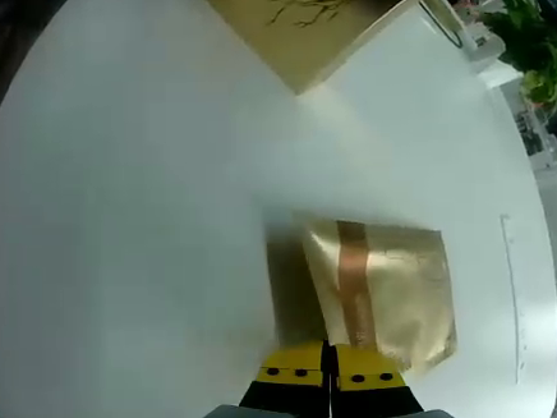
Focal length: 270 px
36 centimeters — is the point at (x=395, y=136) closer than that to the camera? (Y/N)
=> Y
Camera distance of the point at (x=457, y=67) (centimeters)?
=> roughly 44.2 centimeters
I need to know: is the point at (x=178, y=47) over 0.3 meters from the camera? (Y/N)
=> N
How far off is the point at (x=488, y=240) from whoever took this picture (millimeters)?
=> roughly 271 millimeters
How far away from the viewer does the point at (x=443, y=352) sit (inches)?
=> roughly 6.7 inches
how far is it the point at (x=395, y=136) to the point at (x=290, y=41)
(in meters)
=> roughly 0.130 meters
